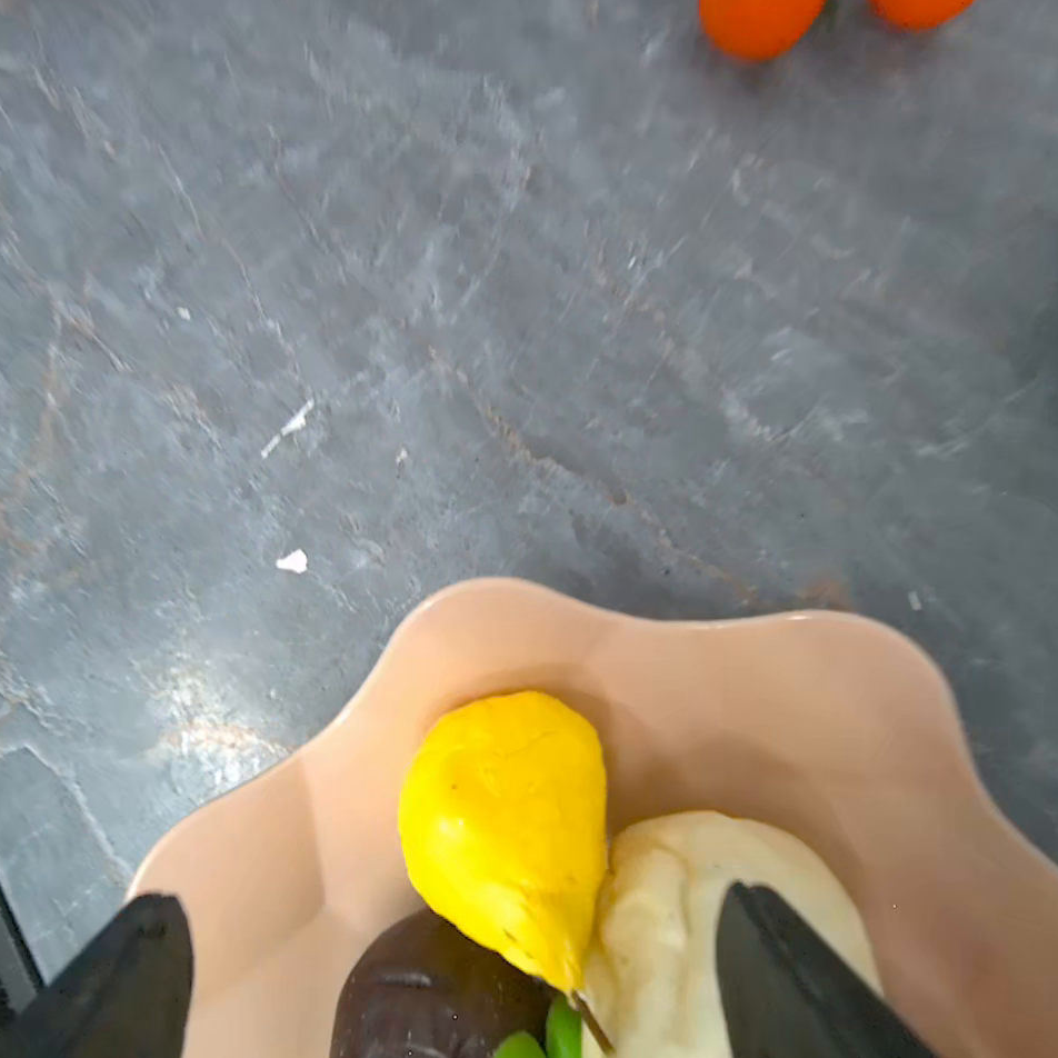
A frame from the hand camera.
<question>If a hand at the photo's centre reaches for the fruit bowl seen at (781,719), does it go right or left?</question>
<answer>Right</answer>
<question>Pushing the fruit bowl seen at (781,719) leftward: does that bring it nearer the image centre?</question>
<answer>Yes</answer>
